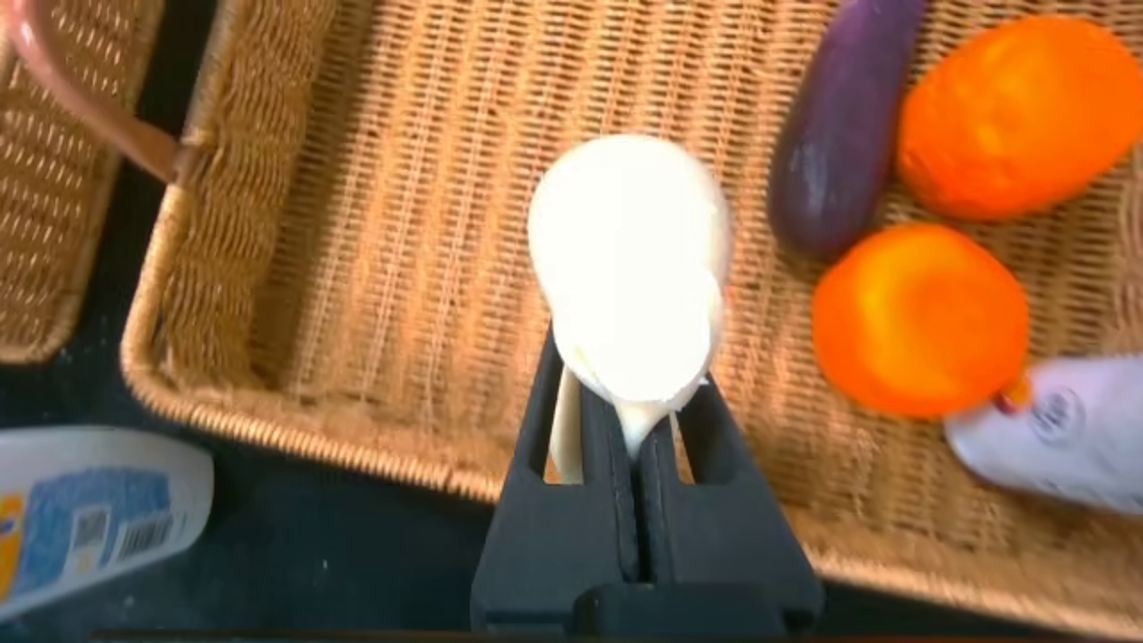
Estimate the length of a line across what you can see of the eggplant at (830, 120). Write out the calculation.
Actual size ~ 4.0 cm
Edge pixels: (792, 112), (893, 135)
Apparent size = sqrt((893 - 792)**2 + (135 - 112)**2) = 104 px
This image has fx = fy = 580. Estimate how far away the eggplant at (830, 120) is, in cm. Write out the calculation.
Distance from the camera = focal length * actual size / apparent size = 580 * 4.0 / 104 = 22.3 cm
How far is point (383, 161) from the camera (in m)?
0.282
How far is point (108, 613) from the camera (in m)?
0.272
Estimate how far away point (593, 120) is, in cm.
27.9
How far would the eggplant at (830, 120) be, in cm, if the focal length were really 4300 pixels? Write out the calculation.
Distance from the camera = focal length * actual size / apparent size = 4300 * 4.0 / 104 = 165.4 cm
